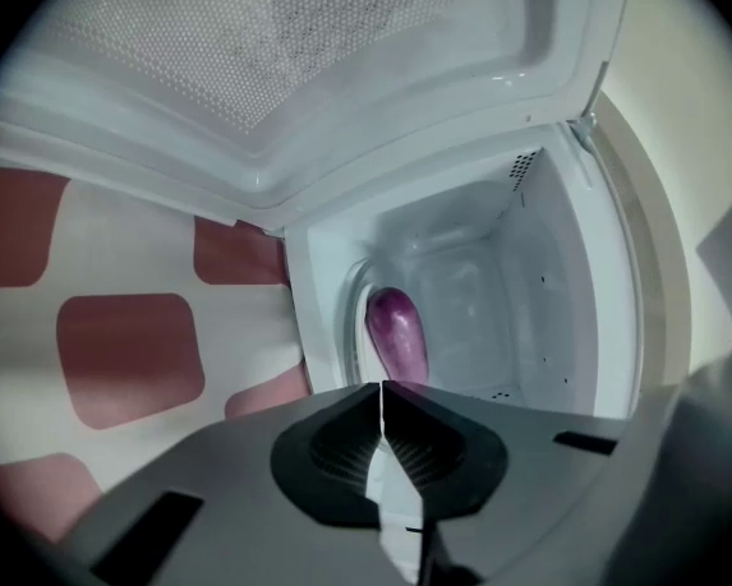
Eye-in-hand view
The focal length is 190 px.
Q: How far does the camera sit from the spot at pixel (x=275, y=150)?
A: In camera coordinates, the spot at pixel (x=275, y=150) has a depth of 79mm.
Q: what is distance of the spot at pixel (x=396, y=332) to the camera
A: From where the picture was taken, the spot at pixel (x=396, y=332) is about 153mm away.
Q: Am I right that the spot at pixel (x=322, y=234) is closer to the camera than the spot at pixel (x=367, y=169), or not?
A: No.
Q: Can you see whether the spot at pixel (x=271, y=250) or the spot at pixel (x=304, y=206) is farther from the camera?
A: As for the spot at pixel (x=271, y=250) and the spot at pixel (x=304, y=206), the farther away is the spot at pixel (x=271, y=250).
